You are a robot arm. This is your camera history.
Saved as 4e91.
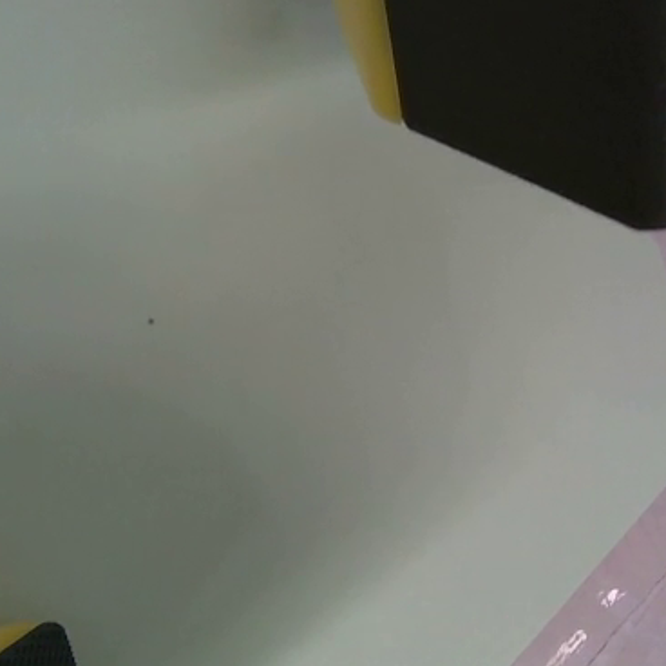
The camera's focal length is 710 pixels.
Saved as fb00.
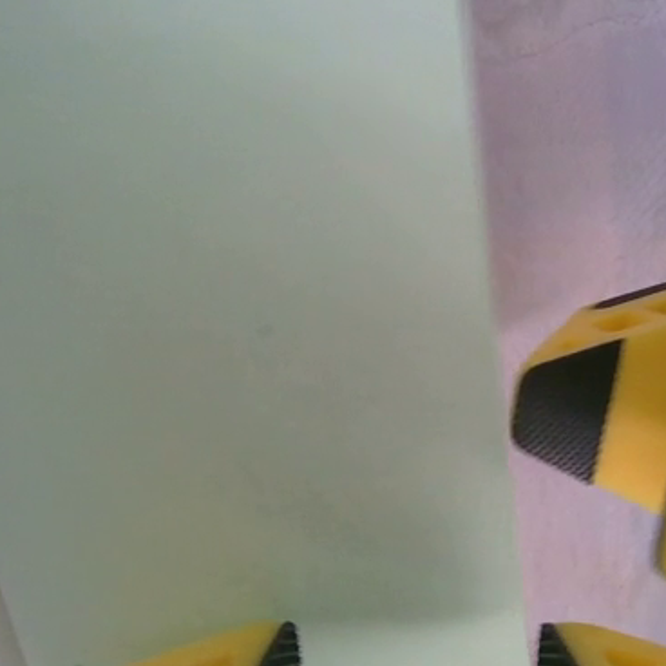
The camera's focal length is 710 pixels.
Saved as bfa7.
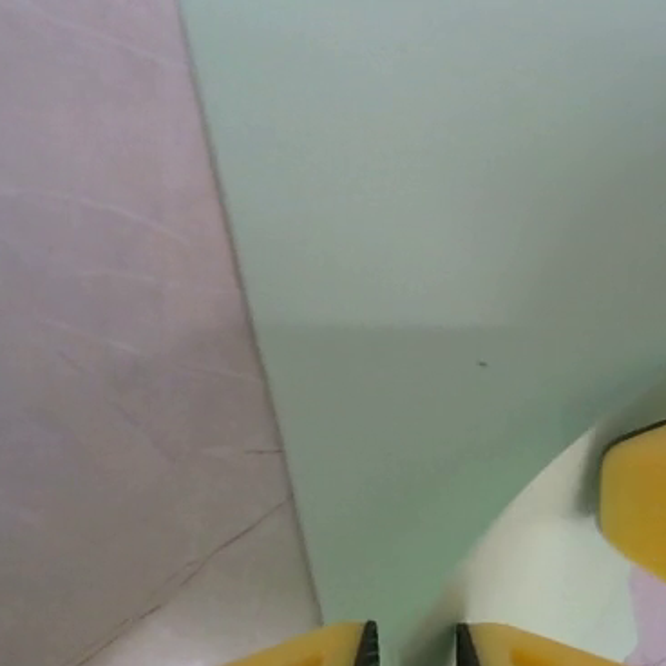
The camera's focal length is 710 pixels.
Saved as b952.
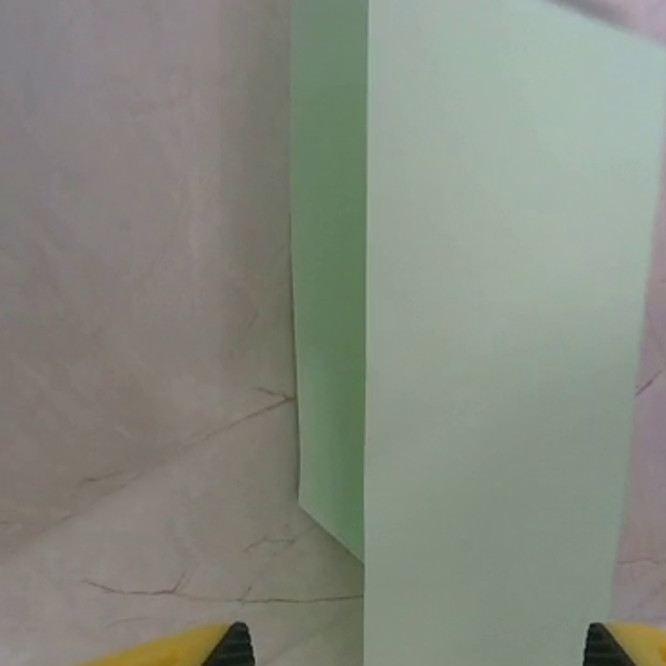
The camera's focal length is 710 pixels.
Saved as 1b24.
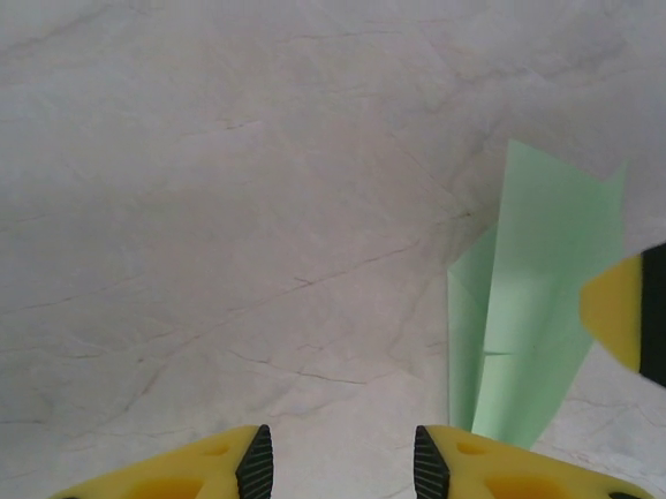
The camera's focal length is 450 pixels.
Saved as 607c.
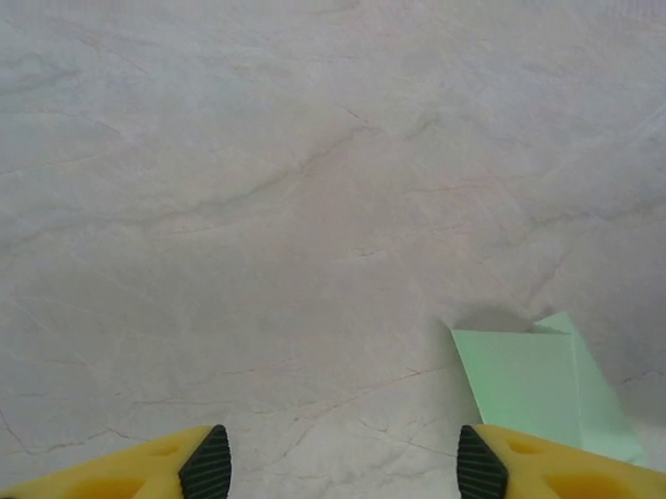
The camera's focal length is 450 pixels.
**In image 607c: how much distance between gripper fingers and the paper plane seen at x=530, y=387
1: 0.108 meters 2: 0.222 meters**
2

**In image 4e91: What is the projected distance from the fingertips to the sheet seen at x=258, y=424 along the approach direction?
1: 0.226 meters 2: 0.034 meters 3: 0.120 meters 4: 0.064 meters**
2

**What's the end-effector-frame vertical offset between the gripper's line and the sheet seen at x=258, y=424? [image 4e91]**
0.016 meters up

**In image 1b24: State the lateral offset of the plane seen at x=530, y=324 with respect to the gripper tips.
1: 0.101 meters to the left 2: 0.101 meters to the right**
2

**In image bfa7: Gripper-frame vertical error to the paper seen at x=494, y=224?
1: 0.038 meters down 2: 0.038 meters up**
2

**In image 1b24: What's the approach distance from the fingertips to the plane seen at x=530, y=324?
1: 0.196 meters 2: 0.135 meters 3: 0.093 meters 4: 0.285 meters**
2

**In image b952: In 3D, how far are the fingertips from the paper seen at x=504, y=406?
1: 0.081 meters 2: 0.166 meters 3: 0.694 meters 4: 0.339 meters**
1

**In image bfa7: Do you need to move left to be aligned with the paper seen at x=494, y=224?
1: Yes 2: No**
2

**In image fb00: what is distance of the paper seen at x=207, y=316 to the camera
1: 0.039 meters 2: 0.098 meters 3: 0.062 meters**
2

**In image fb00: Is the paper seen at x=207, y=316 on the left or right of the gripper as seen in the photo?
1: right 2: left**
2

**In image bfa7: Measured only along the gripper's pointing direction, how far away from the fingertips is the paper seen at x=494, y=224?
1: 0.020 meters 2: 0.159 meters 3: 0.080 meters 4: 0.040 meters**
3

